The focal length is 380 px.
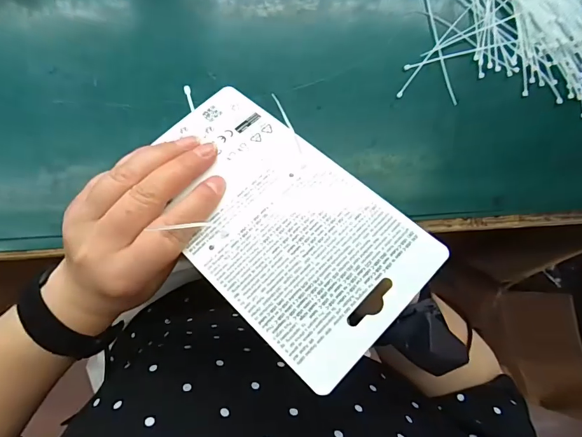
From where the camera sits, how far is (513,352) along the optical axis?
35.97 inches

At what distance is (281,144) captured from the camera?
23.7 centimetres

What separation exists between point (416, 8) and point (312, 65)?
0.117 meters

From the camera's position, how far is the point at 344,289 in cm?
19.7

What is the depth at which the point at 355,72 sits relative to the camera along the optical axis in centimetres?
36.0

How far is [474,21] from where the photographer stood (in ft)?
1.232

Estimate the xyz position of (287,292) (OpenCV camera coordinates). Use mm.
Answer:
(-2, 38, 198)

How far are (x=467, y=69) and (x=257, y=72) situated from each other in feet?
0.664

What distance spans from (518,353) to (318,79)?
86.4cm

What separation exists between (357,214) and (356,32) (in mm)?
225

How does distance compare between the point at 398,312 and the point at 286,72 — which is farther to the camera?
the point at 286,72

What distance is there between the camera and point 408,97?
0.368 metres

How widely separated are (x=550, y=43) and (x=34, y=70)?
0.477 metres

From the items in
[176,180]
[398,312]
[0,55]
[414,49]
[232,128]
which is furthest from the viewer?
[414,49]

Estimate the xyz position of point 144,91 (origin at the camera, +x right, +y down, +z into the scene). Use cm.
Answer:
(-12.9, -11.1, 33.3)

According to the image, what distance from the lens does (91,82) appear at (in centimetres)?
32.4

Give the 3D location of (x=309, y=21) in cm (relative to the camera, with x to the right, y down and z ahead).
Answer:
(1.6, -18.1, 35.4)

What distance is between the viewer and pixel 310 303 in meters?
0.195

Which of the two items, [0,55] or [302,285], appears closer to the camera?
[302,285]

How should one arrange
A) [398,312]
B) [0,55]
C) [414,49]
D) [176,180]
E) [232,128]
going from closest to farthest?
[398,312] → [176,180] → [232,128] → [0,55] → [414,49]

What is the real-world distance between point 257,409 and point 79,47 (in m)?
0.322

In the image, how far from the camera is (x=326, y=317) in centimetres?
19.2

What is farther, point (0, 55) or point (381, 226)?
point (0, 55)
